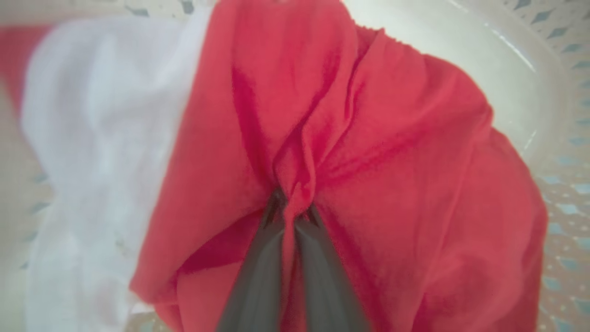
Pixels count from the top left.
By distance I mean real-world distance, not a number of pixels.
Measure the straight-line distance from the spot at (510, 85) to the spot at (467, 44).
About 0.03 meters apart.

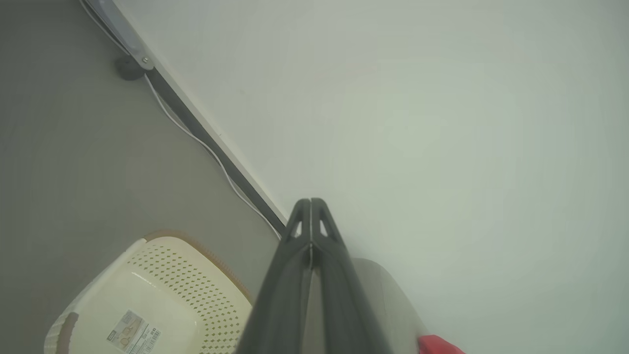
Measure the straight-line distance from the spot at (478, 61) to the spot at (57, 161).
About 0.86 meters apart.

